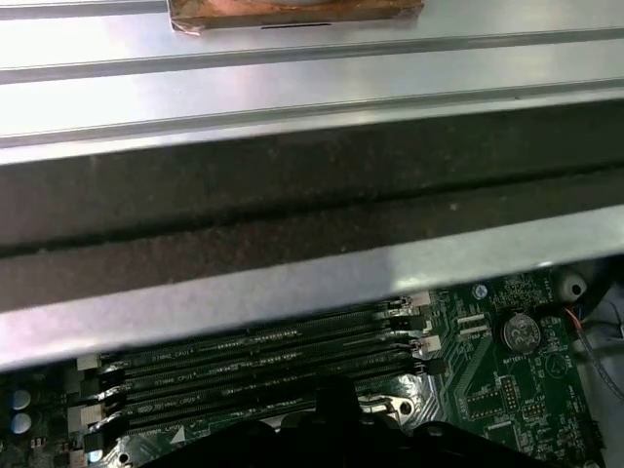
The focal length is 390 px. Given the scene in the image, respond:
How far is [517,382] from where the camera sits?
7.58 inches

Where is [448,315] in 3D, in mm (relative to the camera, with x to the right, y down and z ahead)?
(69, 39, 195)

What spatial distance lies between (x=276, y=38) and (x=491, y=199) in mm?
230

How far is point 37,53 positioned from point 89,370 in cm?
18.0

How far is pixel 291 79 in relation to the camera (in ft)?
0.761

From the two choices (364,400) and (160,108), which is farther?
(160,108)

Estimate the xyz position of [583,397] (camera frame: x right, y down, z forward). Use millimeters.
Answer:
(140, 82, 196)

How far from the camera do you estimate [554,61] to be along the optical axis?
0.261 metres

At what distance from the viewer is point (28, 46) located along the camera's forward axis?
21.4cm

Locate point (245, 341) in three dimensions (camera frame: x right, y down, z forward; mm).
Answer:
(-31, 48, 177)

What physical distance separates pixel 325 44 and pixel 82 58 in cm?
14.2

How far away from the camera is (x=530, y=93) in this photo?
254 mm

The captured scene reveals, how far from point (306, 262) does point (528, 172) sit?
28 millimetres

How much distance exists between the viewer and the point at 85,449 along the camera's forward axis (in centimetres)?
14.6

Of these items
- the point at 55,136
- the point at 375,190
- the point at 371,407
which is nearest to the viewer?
the point at 375,190

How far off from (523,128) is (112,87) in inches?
9.15

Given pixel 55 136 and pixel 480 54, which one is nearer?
pixel 55 136

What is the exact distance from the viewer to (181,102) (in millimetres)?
220

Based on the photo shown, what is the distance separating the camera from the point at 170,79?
0.222 meters

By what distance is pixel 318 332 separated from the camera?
182mm

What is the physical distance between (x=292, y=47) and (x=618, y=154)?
223 millimetres

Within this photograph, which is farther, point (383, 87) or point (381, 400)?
point (383, 87)

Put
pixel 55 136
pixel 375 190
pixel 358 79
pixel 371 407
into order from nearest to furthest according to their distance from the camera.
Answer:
pixel 375 190, pixel 371 407, pixel 55 136, pixel 358 79
